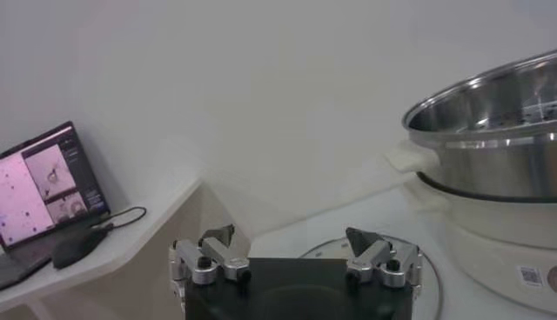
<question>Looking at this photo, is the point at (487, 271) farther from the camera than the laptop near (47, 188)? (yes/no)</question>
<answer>No.</answer>
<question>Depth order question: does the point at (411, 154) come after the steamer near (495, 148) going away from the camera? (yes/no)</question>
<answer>Yes.</answer>
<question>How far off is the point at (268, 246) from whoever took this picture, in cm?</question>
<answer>Somewhere near 69.9 cm.</answer>
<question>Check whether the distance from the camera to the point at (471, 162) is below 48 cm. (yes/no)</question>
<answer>Yes.</answer>
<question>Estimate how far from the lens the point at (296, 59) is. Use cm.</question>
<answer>Roughly 65.9 cm from the viewpoint.</answer>
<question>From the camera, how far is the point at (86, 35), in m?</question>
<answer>It's 0.712 m away.</answer>
